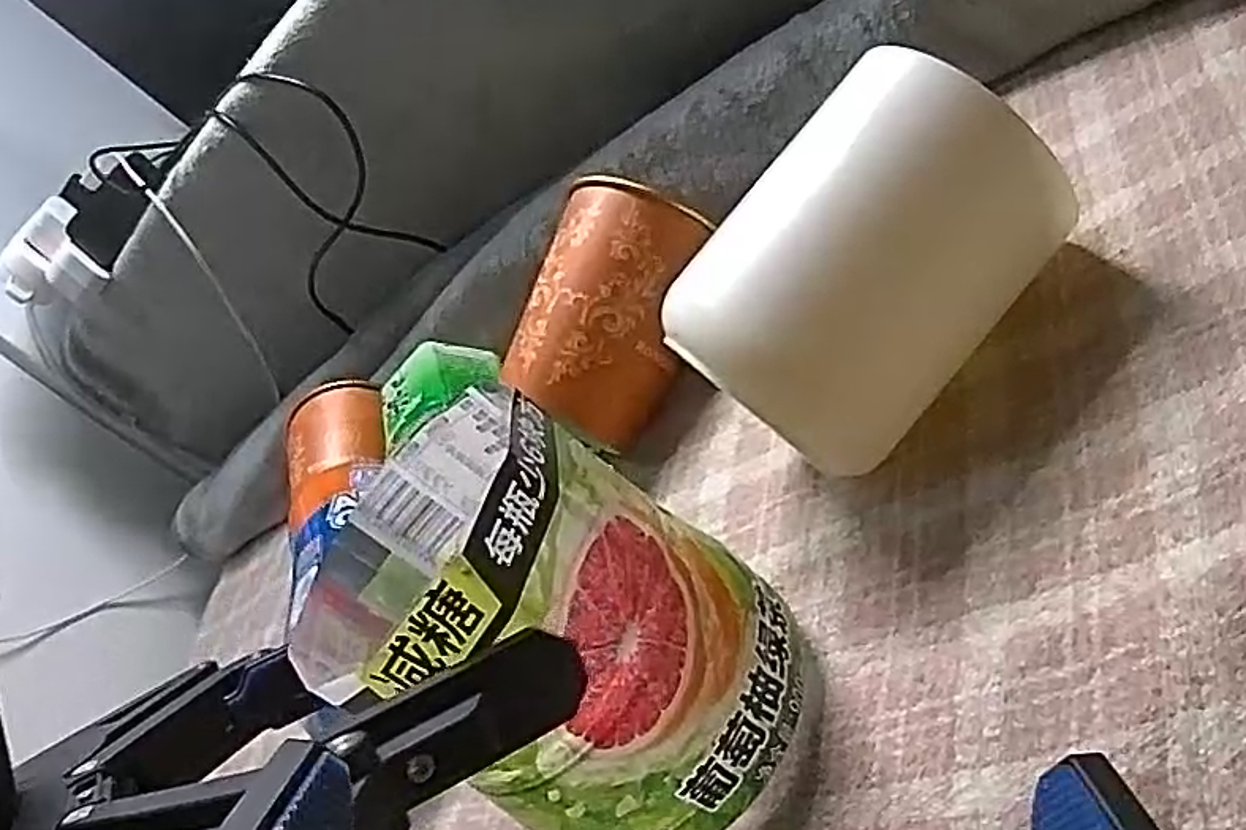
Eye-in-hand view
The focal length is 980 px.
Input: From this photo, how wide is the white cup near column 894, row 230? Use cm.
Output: Approximately 6.8cm
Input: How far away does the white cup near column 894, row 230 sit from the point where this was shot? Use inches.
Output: Approximately 8.5in
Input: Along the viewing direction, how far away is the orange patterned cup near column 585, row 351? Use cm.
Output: Approximately 32.5cm
